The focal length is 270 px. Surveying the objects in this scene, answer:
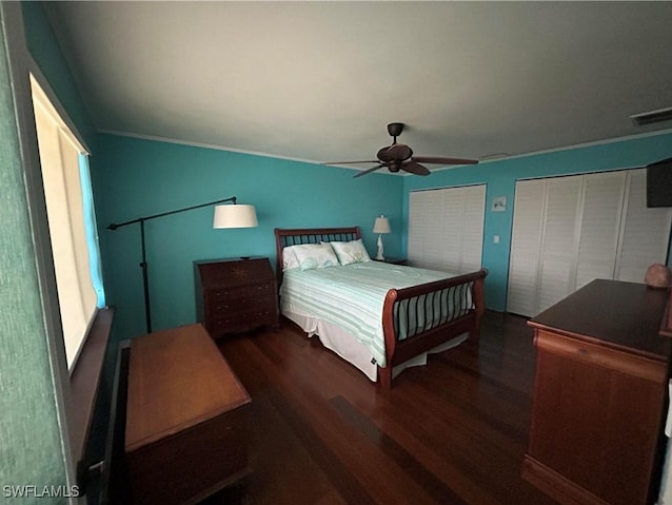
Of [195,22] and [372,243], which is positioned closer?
[195,22]

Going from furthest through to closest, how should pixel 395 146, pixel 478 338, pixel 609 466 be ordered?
pixel 478 338 > pixel 395 146 > pixel 609 466

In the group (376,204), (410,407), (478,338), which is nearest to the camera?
(410,407)

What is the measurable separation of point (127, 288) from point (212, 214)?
117cm

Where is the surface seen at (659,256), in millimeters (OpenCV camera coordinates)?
(3387, 43, 2783)

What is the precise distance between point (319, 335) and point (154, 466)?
1.97 meters

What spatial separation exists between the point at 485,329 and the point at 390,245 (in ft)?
7.48

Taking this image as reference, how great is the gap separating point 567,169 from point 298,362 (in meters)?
3.91

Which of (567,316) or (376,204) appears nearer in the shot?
(567,316)

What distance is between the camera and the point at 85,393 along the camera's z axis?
1095 mm

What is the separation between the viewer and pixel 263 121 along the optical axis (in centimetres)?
242

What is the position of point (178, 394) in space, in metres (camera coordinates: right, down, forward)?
(-0.74, 0.67, 1.25)

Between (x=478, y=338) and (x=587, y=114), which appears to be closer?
(x=587, y=114)

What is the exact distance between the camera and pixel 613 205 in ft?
9.92

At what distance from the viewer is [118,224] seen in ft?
8.86

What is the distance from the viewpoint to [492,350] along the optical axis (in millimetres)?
2773

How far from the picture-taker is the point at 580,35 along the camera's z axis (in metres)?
1.31

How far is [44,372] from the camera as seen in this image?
60 cm

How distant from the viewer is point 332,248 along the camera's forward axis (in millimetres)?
3901

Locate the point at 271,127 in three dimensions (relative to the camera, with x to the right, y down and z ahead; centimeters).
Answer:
(-62, -120, 255)

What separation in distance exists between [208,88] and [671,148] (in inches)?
171

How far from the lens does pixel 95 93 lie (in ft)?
6.17

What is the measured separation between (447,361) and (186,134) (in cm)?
346
